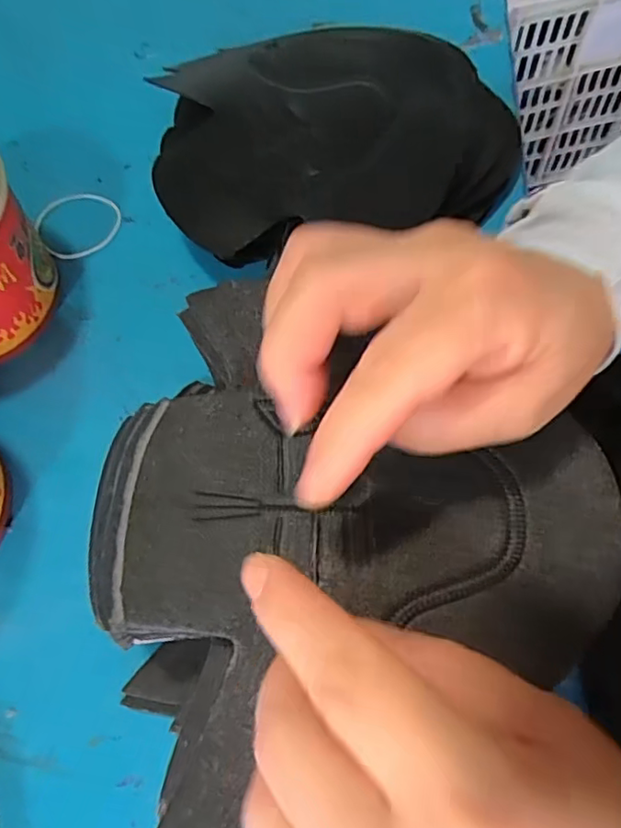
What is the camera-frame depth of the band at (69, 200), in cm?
37.6
